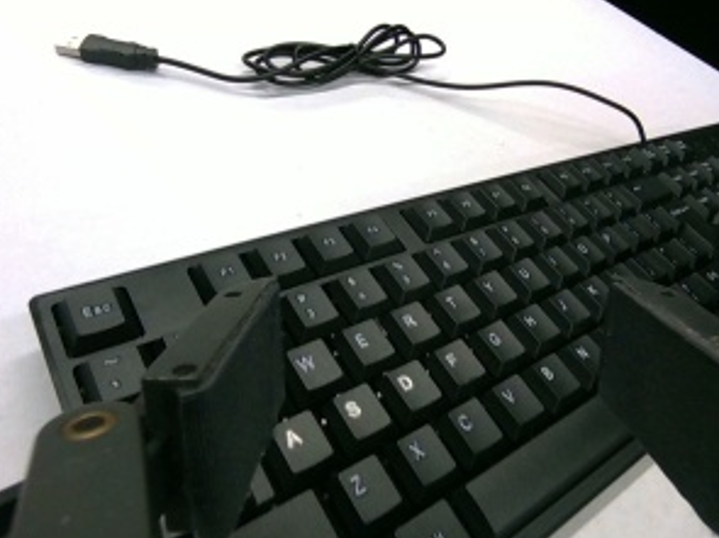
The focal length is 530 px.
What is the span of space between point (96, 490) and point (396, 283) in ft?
0.443

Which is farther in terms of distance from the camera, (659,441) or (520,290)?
(520,290)

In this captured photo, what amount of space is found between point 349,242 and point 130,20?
0.215m

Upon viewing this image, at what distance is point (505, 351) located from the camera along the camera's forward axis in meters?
0.173

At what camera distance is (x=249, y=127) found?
0.265 meters

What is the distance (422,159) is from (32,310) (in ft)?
0.622

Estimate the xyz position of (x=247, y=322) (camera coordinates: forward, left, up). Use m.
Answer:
(0.085, 0.017, -0.008)

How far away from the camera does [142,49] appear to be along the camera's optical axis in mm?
275

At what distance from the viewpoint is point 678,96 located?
0.426 m

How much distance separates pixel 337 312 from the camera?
0.556 ft

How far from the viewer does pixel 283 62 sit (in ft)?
1.009

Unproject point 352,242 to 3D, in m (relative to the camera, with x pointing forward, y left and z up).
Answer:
(0.197, 0.002, 0.010)

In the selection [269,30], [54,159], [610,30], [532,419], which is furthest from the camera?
[610,30]

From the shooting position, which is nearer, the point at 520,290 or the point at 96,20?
the point at 520,290

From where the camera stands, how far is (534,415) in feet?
0.524

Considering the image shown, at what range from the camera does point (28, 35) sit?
11.00 inches

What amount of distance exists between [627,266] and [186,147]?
20.2 centimetres

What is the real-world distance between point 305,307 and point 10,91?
0.182 m

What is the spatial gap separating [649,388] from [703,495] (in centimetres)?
1.7

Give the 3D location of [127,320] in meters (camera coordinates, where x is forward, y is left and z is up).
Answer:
(0.157, 0.066, -0.015)

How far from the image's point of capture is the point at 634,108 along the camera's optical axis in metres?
0.387

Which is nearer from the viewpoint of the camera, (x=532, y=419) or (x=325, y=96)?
(x=532, y=419)

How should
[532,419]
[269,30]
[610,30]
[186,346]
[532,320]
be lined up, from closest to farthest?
[186,346], [532,419], [532,320], [269,30], [610,30]
